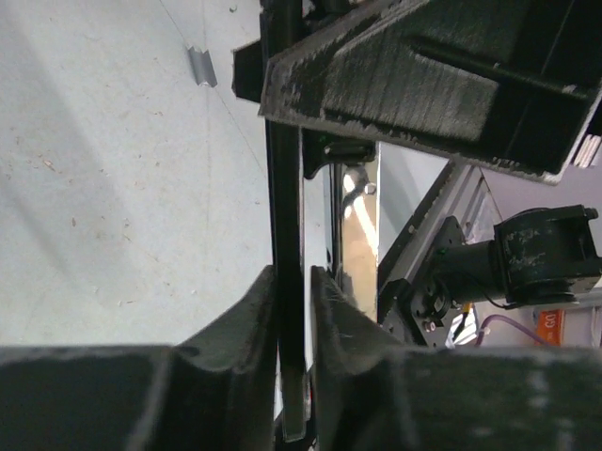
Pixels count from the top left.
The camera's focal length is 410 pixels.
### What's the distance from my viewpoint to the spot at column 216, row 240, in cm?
~24.9 centimeters

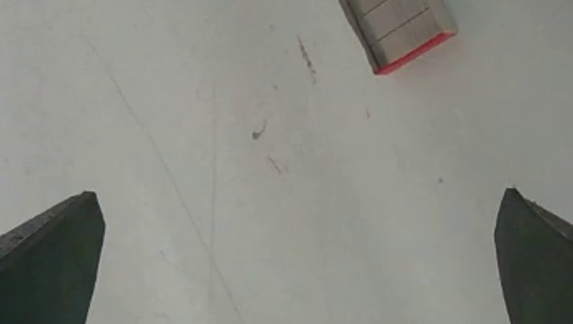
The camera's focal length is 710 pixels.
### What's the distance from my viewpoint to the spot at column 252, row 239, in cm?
~36.2 centimeters

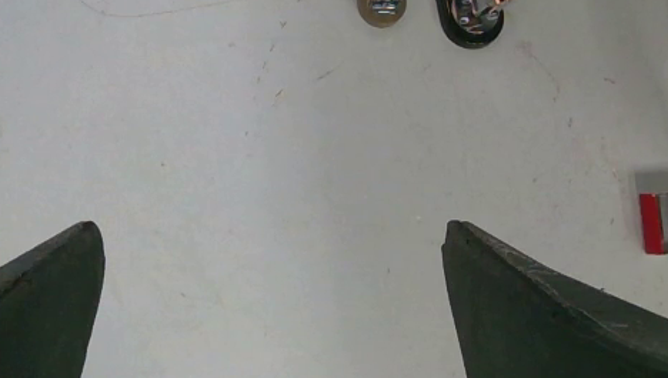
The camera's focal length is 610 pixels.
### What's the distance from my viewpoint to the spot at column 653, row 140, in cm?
~38.6 centimeters

